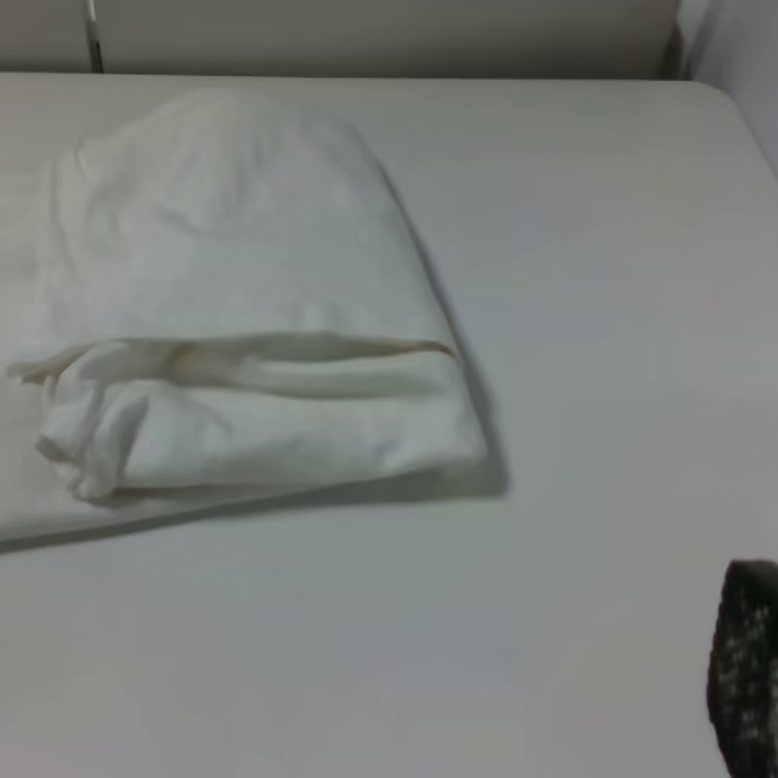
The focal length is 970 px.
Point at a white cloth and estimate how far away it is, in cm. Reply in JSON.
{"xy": [242, 331], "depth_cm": 46.4}
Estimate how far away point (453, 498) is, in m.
0.44
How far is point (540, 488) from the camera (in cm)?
44.0
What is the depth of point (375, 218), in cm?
55.3
